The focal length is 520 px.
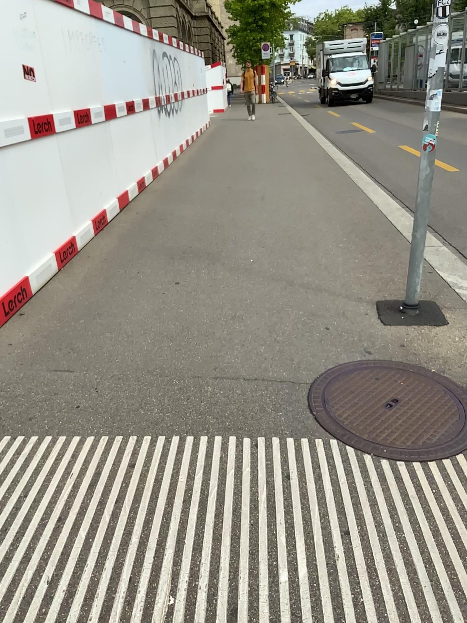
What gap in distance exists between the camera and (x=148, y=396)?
8.09 feet

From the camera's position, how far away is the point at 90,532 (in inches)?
68.0

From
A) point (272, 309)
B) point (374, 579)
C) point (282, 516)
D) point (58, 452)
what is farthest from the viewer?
point (272, 309)

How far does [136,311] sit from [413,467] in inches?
77.9

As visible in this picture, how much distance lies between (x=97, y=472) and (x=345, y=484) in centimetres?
94

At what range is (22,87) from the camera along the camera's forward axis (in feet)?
11.6

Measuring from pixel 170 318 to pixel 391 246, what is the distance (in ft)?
6.96

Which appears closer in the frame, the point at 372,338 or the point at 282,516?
the point at 282,516

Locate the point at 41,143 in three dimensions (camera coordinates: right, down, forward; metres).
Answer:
(-1.45, -1.24, 3.88)

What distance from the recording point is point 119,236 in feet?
16.1

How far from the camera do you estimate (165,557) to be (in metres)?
1.63

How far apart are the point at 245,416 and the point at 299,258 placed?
211 centimetres

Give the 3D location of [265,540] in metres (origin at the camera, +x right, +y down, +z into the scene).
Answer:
(0.10, 0.75, 1.69)

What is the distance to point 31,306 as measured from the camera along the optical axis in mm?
3457

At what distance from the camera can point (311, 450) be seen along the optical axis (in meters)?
2.09

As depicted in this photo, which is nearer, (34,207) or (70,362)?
(70,362)

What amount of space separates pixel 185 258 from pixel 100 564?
292 cm

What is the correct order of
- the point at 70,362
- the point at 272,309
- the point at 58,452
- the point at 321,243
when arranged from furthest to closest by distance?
1. the point at 321,243
2. the point at 272,309
3. the point at 70,362
4. the point at 58,452

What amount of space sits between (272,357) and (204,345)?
0.40 metres

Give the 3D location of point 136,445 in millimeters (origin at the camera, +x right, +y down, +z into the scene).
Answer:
(-405, 559, 2137)

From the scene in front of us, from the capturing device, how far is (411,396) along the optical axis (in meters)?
2.41

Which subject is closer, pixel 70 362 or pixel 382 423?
pixel 382 423

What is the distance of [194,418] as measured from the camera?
2303 millimetres
